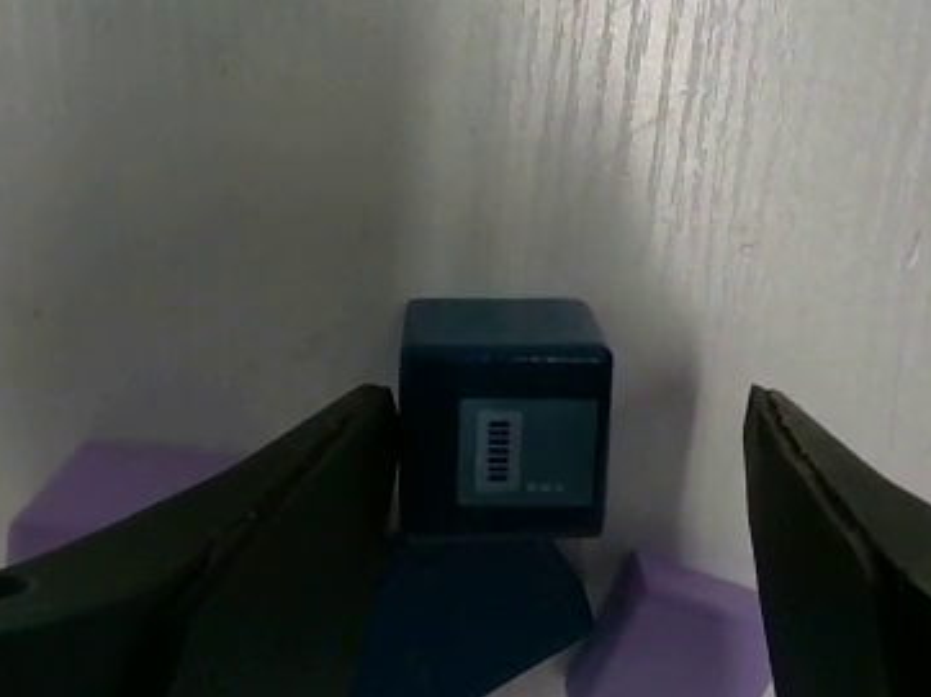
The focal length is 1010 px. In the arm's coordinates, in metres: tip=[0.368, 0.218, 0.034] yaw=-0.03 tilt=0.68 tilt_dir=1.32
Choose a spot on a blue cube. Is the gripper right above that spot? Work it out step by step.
Blue cube: pixel (502, 376)
Spot straight below the gripper: (567, 412)
Offset right in the picture ~ -0.009 m
Offset up in the picture ~ 0.009 m
Picture right, in the arm's axes = (cos(yaw), sin(yaw)) = (cos(-0.03), sin(-0.03)) = (1.000, -0.030)
Picture up, in the arm's axes = (-sin(yaw), cos(yaw)) = (0.030, 1.000)
Move = offset right * picture right + offset up * picture up = -0.009 * (1.000, -0.030) + 0.009 * (0.030, 1.000) = (-0.009, 0.009) m
Goal = tip + move = (0.368, 0.218) + (-0.009, 0.009) = (0.359, 0.227) m
Length of the move = sqrt((-0.009)**2 + 0.009**2) = 0.013 m
Lined up (within 0.02 m)? 0.013 < 0.02, so yes
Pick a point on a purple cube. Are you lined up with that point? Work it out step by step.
Purple cube: pixel (669, 677)
Spot straight below the gripper: (567, 412)
Offset right in the picture ~ 0.020 m
Offset up in the picture ~ -0.051 m
Picture right, in the arm's axes = (cos(yaw), sin(yaw)) = (cos(-0.03), sin(-0.03)) = (1.000, -0.030)
Picture up, in the arm's axes = (-sin(yaw), cos(yaw)) = (0.030, 1.000)
Move = offset right * picture right + offset up * picture up = 0.020 * (1.000, -0.030) + (-0.051) * (0.030, 1.000) = (0.018, -0.052) m
Goal = tip + move = (0.368, 0.218) + (0.018, -0.052) = (0.386, 0.166) m
Length of the move = sqrt(0.018**2 + (-0.052)**2) = 0.055 m
Lined up (within 0.02 m)? 0.055 >= 0.02, so no
